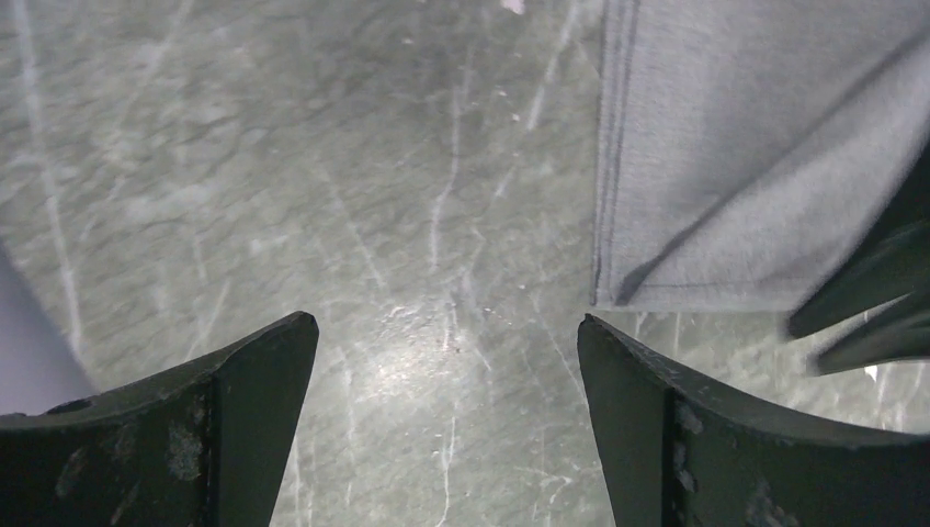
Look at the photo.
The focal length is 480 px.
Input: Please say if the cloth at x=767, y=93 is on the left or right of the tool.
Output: right
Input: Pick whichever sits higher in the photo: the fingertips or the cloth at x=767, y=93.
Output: the cloth at x=767, y=93
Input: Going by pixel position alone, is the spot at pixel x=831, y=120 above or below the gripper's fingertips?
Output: above
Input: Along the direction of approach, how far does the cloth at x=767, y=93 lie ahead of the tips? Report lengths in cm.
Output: 18.9
